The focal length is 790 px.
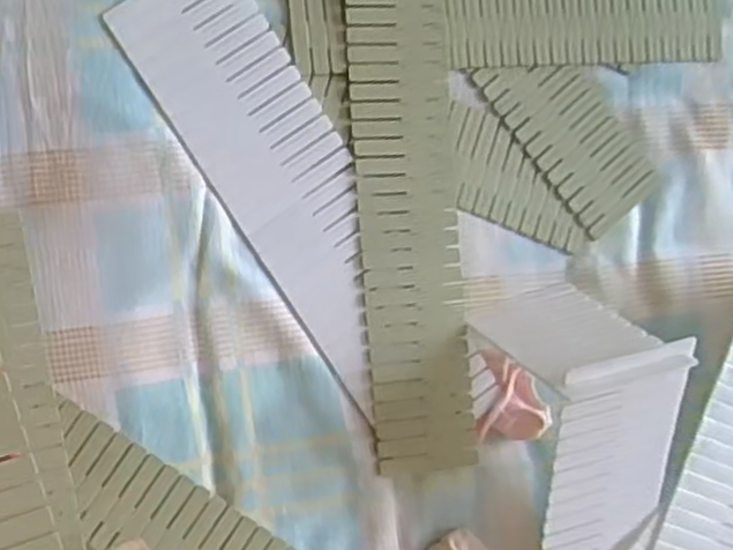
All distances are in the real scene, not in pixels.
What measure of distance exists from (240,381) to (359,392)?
8.1cm

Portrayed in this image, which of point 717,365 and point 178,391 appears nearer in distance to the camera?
point 178,391

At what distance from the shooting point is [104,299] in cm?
46.4

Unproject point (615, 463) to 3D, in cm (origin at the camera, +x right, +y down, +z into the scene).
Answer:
(15.0, 12.2, 54.6)

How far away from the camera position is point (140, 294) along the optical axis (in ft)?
1.561

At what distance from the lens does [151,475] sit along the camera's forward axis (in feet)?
1.545

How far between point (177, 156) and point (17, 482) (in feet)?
0.789

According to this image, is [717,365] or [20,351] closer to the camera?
[20,351]

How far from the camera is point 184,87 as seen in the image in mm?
494

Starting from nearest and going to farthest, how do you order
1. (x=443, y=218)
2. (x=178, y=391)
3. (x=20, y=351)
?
(x=20, y=351)
(x=178, y=391)
(x=443, y=218)

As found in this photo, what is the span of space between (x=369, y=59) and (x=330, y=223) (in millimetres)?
111

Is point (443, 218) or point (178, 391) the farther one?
point (443, 218)

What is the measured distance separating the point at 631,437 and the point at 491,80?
251mm

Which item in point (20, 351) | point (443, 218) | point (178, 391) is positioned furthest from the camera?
point (443, 218)

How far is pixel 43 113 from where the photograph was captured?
455 mm

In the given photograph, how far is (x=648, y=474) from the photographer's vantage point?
564 millimetres

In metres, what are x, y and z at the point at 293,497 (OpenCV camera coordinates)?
(-0.050, 0.147, 0.514)

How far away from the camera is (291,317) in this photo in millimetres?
516

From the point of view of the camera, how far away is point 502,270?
1.914ft

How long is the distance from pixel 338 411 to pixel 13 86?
0.955ft

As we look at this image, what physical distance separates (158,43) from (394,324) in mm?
236

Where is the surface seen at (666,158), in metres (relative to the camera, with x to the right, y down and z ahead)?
(0.200, -0.079, 0.628)

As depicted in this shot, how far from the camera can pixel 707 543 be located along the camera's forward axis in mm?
599
